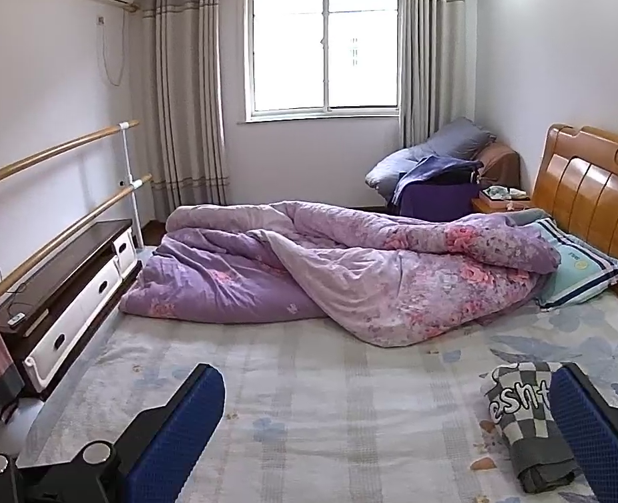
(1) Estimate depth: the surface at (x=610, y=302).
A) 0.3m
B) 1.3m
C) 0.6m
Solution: B)
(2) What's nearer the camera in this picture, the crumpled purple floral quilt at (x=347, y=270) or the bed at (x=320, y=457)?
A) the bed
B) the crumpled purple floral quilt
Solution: A)
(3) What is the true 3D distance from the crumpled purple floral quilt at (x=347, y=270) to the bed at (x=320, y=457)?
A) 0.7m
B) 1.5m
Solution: A)
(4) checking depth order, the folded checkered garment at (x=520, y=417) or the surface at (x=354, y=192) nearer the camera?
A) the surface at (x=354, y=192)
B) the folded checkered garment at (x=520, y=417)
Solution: B)
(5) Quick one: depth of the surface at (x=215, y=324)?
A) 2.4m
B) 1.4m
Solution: B)
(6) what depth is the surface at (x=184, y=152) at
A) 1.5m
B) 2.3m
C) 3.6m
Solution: C)
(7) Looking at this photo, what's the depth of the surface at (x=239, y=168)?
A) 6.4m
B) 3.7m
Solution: B)
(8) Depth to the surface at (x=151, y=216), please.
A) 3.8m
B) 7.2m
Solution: A)
